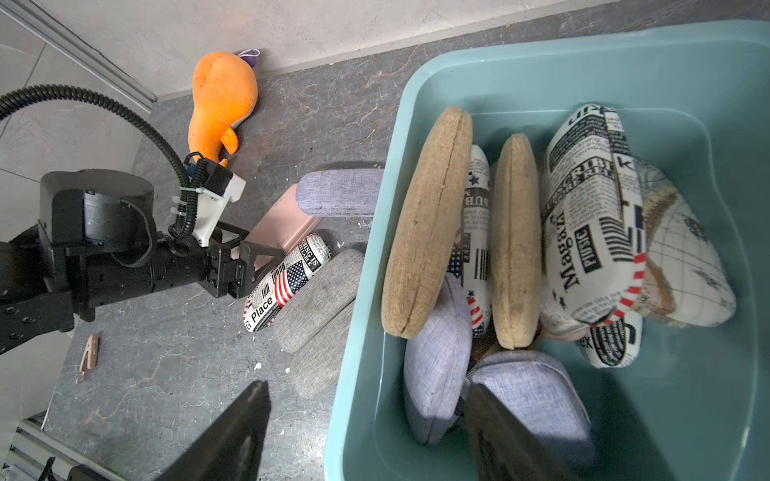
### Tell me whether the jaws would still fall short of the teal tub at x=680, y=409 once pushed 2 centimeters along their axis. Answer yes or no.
yes

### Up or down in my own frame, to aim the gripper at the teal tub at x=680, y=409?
Shift down.

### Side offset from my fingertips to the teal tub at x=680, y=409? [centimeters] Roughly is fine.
21 centimeters to the right, approximately.

